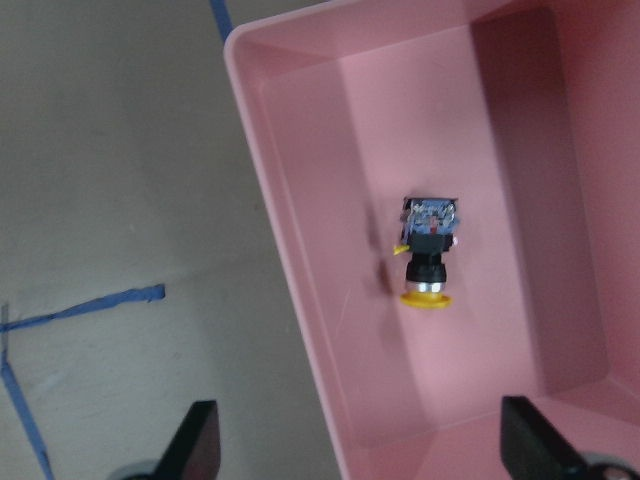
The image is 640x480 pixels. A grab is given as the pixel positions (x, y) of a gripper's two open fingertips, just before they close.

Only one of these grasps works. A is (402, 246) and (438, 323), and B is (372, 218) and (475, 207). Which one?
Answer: B

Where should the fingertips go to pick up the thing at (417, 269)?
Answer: [[377, 246], [457, 249]]

